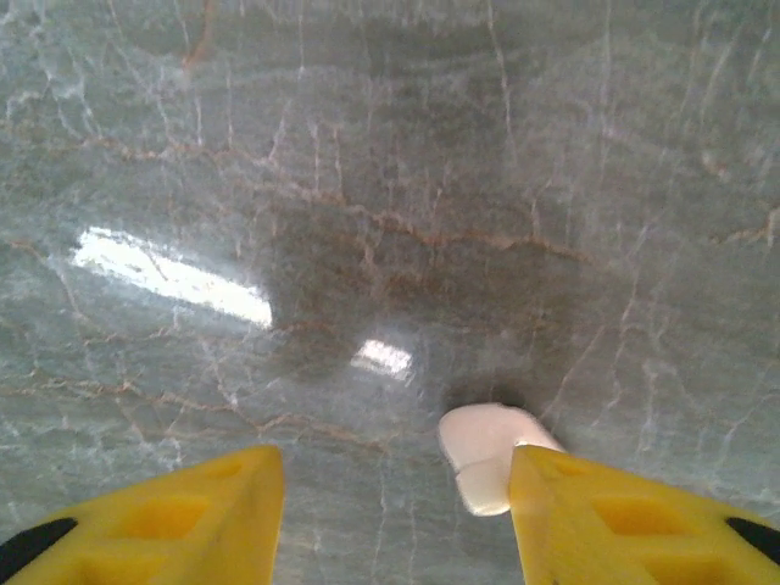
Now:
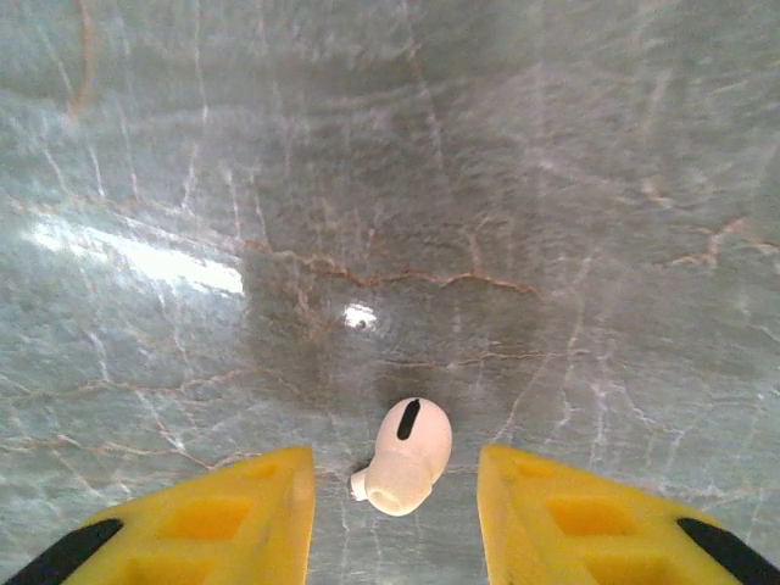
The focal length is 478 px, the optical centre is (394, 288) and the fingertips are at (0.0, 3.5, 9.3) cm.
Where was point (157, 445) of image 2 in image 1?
[213, 400]
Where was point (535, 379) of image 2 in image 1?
[586, 354]
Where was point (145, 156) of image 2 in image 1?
[243, 109]
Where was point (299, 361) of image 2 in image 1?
[357, 319]
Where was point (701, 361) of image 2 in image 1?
[756, 346]
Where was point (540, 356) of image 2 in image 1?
[592, 329]
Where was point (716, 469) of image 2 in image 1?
[770, 471]
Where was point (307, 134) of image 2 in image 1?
[389, 94]
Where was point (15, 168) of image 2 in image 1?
[129, 117]
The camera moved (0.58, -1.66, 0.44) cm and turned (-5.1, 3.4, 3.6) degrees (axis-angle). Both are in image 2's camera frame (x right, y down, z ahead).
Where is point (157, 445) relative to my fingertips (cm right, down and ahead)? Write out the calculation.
Same point in image 1: (213, 400)
Lens distortion: small
Corrected for the turn = (213, 400) rotated by (5.1, -3.4, -3.6) degrees = (190, 370)
Disparity in y = 370 − 445 = -75 px
Pixels from centre = 370 − 288 = 82 px
Depth = (focal length × move down − pixels from centre × move ahead) / disparity = (478 × (-1.66) − 82 × 0.44) / (-75) = (-793.48 − 36.08) / (-75) = -829.56 / (-75) = 11.1 cm
Right of the camera = (x − centre x) × depth / focal length = (157 − 394) × 11.1 / 478 = -5.5 cm
Down from the camera = (y − centre y) × depth / focal length = (445 − 288) × 11.1 / 478 = 3.6 cm
From the fingertips = (right, down, depth) − fingertips = (-5.5, 3.6, 11.1) − (0.0, 3.5, 9.3) = (-5.5, 0.1, 1.8) cm
If I closed now, would that point be between the fingertips? no
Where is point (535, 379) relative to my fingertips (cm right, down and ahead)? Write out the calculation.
Same point in image 1: (586, 354)
Lens distortion: small
Corrected for the turn = (586, 354) rotated by (5.1, -3.4, -3.6) degrees = (555, 299)
Disparity in y = 299 − 379 = -80 px
Pixels from centre = 299 − 288 = 11 px
Depth = (focal length × move down − pixels from centre × move ahead) / disparity = (478 × (-1.66) − 11 × 0.44) / (-80) = (-793.48 − 4.84) / (-80) = -798.32 / (-80) = 10.0 cm
Right of the camera = (x − centre x) × depth / focal length = (535 − 394) × 10.0 / 478 = 2.9 cm
Down from the camera = (y − centre y) × depth / focal length = (379 − 288) × 10.0 / 478 = 1.9 cm
From the fingertips = (right, down, depth) − fingertips = (2.9, 1.9, 10.0) − (0.0, 3.5, 9.3) = (2.9, -1.6, 0.7) cm
If I closed now, would that point be between the fingertips? maybe
